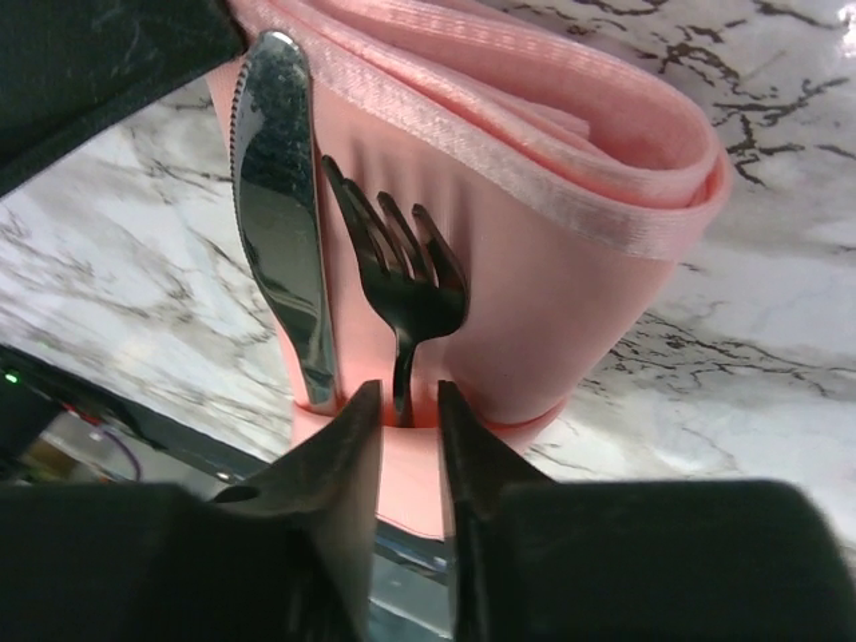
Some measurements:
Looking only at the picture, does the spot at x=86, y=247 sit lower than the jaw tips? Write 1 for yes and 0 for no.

0.

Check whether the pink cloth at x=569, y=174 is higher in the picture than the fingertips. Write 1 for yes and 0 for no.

1.

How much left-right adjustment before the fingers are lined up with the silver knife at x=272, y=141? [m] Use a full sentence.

The left/right gap between the gripper fingers and the silver knife at x=272, y=141 measures 0.02 meters left.

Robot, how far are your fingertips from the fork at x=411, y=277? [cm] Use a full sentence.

From the fingertips, the distance to the fork at x=411, y=277 comes to 5 centimeters.

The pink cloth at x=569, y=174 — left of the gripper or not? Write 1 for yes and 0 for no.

0

